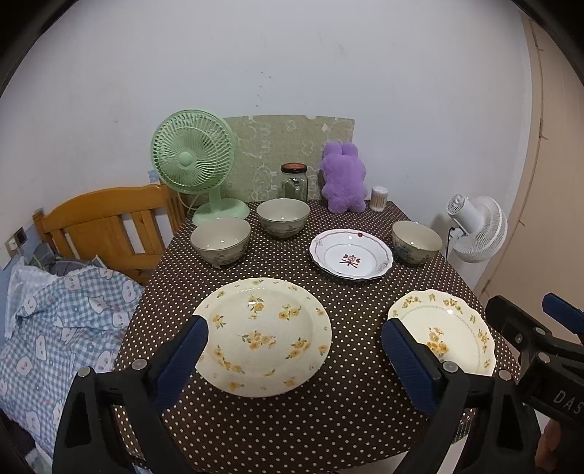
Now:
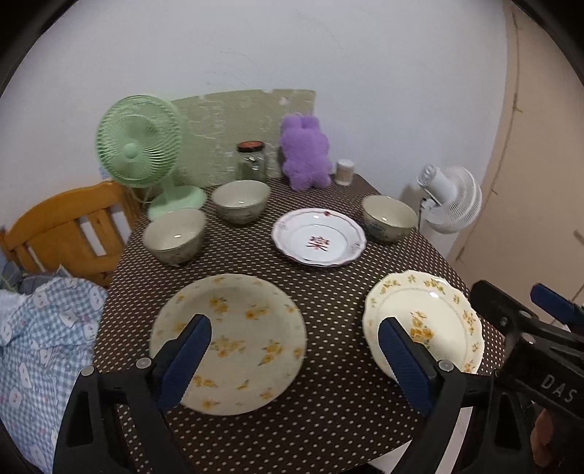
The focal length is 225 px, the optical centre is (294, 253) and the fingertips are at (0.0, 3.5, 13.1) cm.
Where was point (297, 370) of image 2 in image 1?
[320, 364]
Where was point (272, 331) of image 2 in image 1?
[301, 330]
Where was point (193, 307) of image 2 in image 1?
[232, 302]
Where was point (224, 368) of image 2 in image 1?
[254, 357]
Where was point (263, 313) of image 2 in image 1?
[295, 314]
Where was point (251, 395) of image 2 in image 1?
[275, 381]
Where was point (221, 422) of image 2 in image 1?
[245, 401]
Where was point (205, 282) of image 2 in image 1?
[245, 283]
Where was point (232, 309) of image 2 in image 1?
[267, 308]
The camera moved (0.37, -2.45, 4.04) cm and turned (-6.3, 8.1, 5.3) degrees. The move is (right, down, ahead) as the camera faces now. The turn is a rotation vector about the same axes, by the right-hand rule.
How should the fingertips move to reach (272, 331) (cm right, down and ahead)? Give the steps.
Match in image 1: (301, 330)
Lens distortion: small
With the camera's turn undone = (301, 330) rotated by (6.3, -8.1, -5.3) degrees = (275, 304)
Parallax in y = 304 − 331 = -27 px
Pixels from centre = 304 − 253 = 51 px
Depth = (focal length × move down − pixels from centre × move ahead) ÷ parallax = (225 × (-2.45) − 51 × 4.04) ÷ (-27) = (-551.25 − 206.04) ÷ (-27) = -757.29 ÷ (-27) = 28.0 cm
Right of the camera ≈ -2.9 cm
Down from the camera ≈ 10.2 cm
From the fingertips = (right, down, depth) − fingertips = (-2.9, 10.2, 28.0) − (0.0, 3.5, 13.1) = (-2.9, 6.7, 14.9) cm
Would the fingertips close on that exact spot? no
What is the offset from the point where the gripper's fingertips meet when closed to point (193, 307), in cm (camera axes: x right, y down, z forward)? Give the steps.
Match in image 1: (232, 302)
Lens distortion: too large to triangulate
Depth ≈ 29.2 cm
Right of the camera ≈ -14.4 cm
Down from the camera ≈ 7.7 cm
From the fingertips = (right, down, depth) − fingertips = (-14.4, 7.7, 29.2) − (0.0, 3.5, 13.1) = (-14.4, 4.2, 16.1) cm
Would the fingertips close on that exact spot? no
